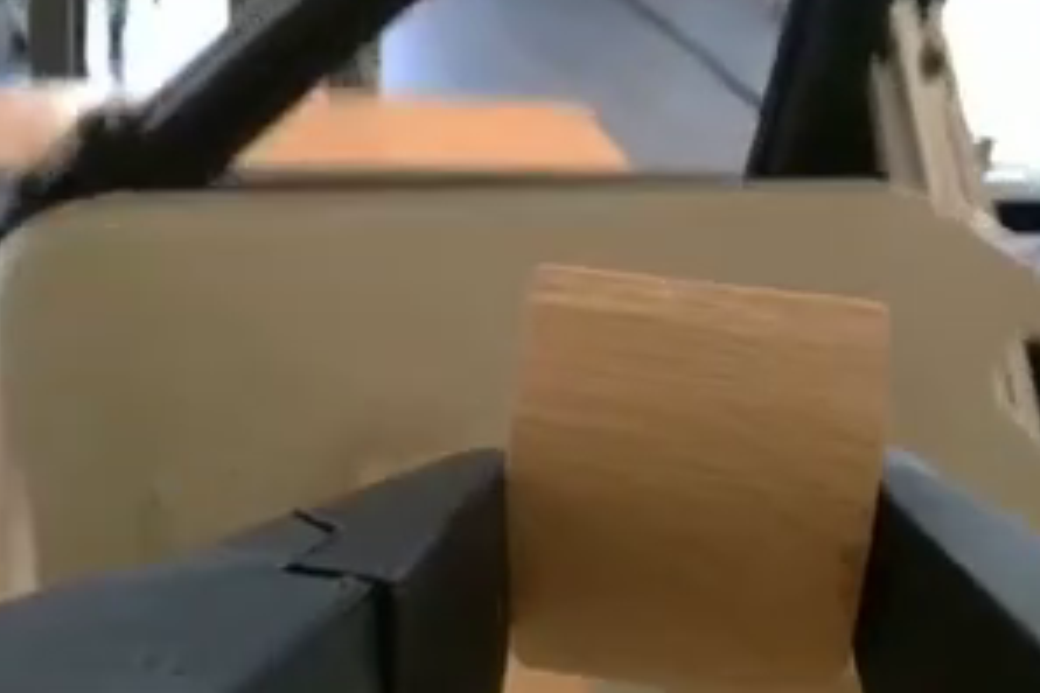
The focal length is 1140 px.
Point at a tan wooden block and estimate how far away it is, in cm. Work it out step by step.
Position in the image: (705, 386)
Endpoints: (669, 681), (714, 284)
Size in the image = √((714 - 669)² + (681 - 284)²) = 400 px
Physical size ≈ 3.5 cm
Depth = focal length × physical size / size in the image = 1140 × 3.5 / 400 = 10.0 cm
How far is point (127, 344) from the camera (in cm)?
18.9
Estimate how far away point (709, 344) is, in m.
0.097
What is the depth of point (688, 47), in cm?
359.8
